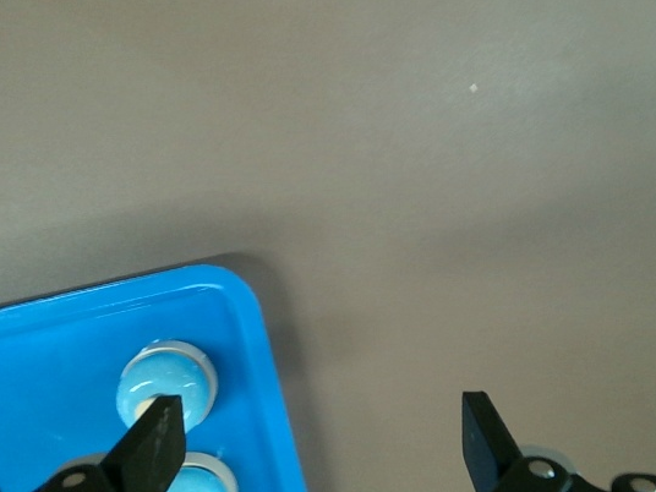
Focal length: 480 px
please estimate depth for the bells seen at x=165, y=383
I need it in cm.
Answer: 31.0 centimeters.
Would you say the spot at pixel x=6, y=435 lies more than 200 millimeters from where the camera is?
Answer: Yes.
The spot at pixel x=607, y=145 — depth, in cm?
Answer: 32.9 centimeters.
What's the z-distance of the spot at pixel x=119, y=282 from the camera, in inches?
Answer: 11.9 inches.
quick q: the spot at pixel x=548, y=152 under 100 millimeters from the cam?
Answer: No.
